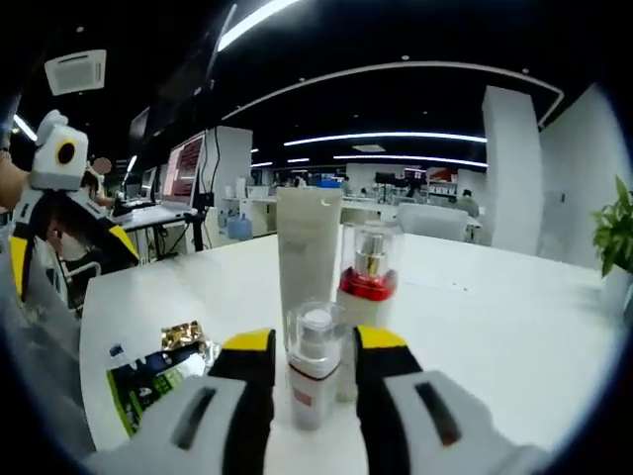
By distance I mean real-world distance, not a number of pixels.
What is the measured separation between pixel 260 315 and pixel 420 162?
5923 millimetres

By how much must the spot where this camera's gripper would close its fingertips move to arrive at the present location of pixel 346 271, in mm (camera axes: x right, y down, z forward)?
(11, -31, 15)

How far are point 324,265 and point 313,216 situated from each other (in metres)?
0.037

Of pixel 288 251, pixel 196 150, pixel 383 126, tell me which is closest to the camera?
pixel 288 251

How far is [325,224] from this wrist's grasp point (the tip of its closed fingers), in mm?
67

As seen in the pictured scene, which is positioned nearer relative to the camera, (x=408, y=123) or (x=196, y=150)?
(x=196, y=150)

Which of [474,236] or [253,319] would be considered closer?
[253,319]

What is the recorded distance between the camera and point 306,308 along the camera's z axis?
11.3 centimetres

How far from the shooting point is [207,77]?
0.328m

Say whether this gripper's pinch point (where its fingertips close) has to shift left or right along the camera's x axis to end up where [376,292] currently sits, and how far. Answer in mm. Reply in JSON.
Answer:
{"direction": "right", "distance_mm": 28}

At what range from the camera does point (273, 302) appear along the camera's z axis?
0.334 m

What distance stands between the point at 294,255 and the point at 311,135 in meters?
5.243

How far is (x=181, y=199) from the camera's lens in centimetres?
54.3

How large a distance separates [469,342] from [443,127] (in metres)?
4.531

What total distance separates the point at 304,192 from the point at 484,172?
6432 millimetres

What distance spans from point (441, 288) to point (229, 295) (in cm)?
42.6

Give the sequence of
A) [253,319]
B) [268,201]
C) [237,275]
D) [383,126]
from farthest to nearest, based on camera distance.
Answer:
[383,126], [268,201], [237,275], [253,319]

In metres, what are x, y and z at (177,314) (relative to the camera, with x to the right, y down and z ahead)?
(-0.218, 0.124, 0.261)

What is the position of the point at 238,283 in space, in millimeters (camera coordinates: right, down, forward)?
(-154, 96, 397)

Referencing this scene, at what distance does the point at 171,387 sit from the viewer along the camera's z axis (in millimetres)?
127

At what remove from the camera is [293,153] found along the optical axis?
5.273m

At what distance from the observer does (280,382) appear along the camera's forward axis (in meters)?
0.171

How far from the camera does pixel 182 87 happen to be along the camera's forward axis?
1.264ft

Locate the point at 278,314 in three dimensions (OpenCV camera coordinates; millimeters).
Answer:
(-55, 119, 300)

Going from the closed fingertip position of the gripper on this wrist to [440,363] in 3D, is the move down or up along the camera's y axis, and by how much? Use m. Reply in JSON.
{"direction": "down", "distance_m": 0.095}

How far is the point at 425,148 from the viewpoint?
4574 millimetres
